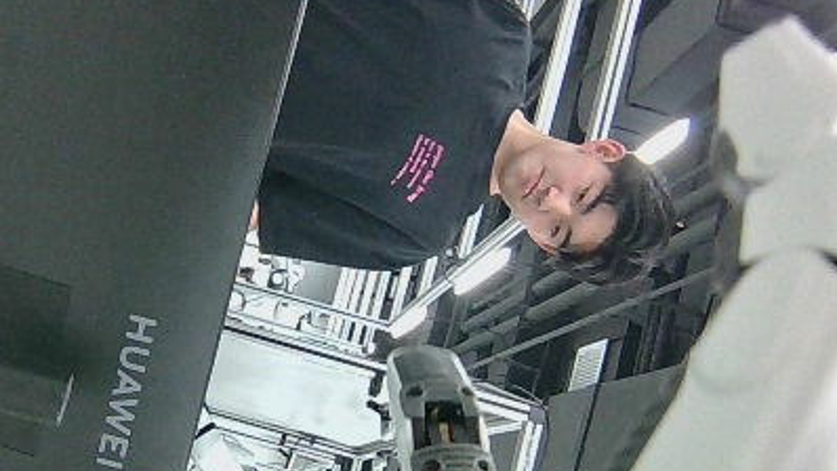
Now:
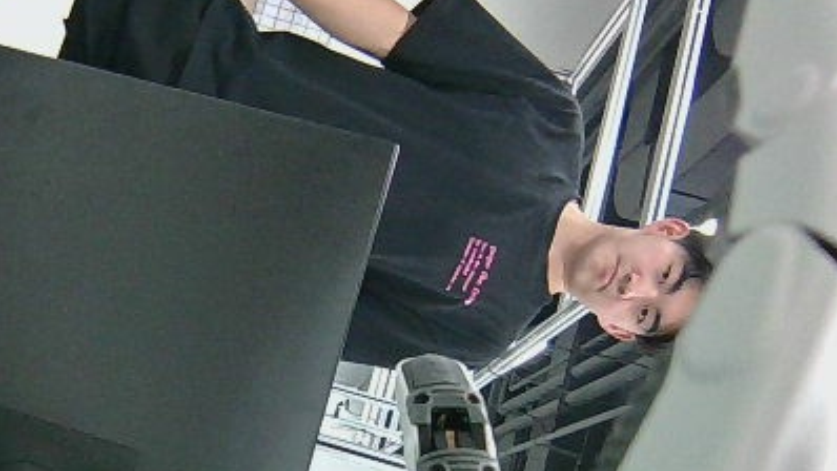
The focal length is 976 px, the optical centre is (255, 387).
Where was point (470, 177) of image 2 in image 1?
[415, 71]
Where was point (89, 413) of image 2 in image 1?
[25, 253]
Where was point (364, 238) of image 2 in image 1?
[276, 86]
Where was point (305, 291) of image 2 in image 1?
[222, 136]
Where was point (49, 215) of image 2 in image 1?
out of view
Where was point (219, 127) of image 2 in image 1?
out of view
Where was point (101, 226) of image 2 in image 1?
[33, 75]
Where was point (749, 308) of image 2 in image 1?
moved
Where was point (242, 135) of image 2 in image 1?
out of view
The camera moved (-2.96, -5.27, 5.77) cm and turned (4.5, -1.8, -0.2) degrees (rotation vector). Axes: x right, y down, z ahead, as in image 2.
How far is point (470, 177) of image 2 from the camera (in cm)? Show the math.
Same point in image 1: (415, 71)
Lens distortion: small
Corrected for the turn = (415, 71) rotated by (-4.5, 1.8, 0.2) degrees = (444, 153)
Shift in x = 444 - 470 = -26 px
Pixels from centre = 444 - 255 = 189 px
Depth = (focal length · move right - pixels from centre · move ahead) / shift = (976 · (-2.96) - 189 · 5.77) / (-26) = (-2888.96 - 1090.53) / (-26) = -3979.49 / (-26) = 153.1 cm
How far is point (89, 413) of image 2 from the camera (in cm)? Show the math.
Same point in image 1: (25, 253)
Lens distortion: small
Corrected for the turn = (25, 253) rotated by (-4.5, 1.8, 0.2) degrees = (59, 330)
Shift in y = 330 - 413 = -83 px
Pixels from centre = 330 - 387 = -57 px
Depth = (focal length · move down - pixels from centre · move ahead) / shift = (976 · (-5.27) - (-57) · 5.77) / (-83) = (-5143.52 - (-328.89)) / (-83) = -4814.63 / (-83) = 58.0 cm
